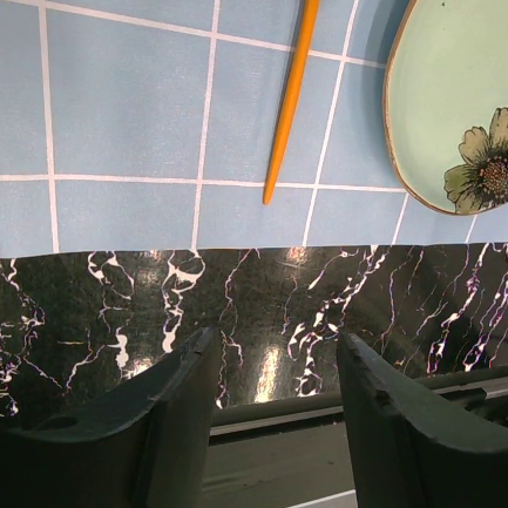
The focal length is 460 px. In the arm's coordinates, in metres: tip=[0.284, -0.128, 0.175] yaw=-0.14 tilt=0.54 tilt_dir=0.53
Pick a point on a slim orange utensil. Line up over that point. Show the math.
Slim orange utensil: pixel (307, 14)
Where the gripper would land: (167, 184)
Error right in the picture ≈ 0.086 m
Error up in the picture ≈ 0.090 m
Picture right, in the arm's axes = (cos(yaw), sin(yaw)) = (cos(-0.14), sin(-0.14)) = (0.990, -0.140)
Picture up, in the arm's axes = (-sin(yaw), cos(yaw)) = (0.140, 0.990)
Move = error right · picture right + error up · picture up = 0.086 · (0.990, -0.140) + 0.090 · (0.140, 0.990) = (0.098, 0.077) m
Goal = tip + move = (0.284, -0.128) + (0.098, 0.077) = (0.382, -0.051) m
Length of the move = √(0.098² + 0.077²) = 0.125 m
Already lined up (within 0.02 m)? 0.125 ≥ 0.02, so no
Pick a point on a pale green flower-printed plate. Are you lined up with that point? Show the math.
Pale green flower-printed plate: pixel (495, 75)
Where the gripper would land: (167, 184)
Error right in the picture ≈ 0.237 m
Error up in the picture ≈ 0.053 m
Picture right, in the arm's axes = (cos(yaw), sin(yaw)) = (cos(-0.14), sin(-0.14)) = (0.990, -0.140)
Picture up, in the arm's axes = (-sin(yaw), cos(yaw)) = (0.140, 0.990)
Move = error right · picture right + error up · picture up = 0.237 · (0.990, -0.140) + 0.053 · (0.140, 0.990) = (0.242, 0.019) m
Goal = tip + move = (0.284, -0.128) + (0.242, 0.019) = (0.526, -0.109) m
Length of the move = √(0.242² + 0.019²) = 0.243 m
Lined up (within 0.02 m)? 0.243 ≥ 0.02, so no
